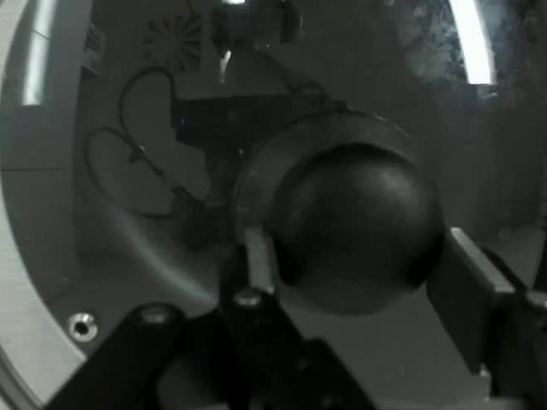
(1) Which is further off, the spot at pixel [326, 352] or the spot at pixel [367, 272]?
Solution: The spot at pixel [367, 272] is farther.
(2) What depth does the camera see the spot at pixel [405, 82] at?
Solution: Maybe 23.5 centimeters.
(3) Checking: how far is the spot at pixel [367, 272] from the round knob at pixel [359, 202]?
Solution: It comes to 1.9 centimeters.
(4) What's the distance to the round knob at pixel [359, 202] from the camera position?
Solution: It's roughly 16.3 centimeters from the lens.
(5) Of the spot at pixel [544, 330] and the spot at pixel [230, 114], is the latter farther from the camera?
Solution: yes
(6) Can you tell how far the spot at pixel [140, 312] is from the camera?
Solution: Roughly 11.7 centimeters.
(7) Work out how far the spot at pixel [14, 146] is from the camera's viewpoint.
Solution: Roughly 21.7 centimeters from the viewpoint.
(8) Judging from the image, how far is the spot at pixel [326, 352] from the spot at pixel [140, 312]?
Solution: It comes to 3.8 centimeters.
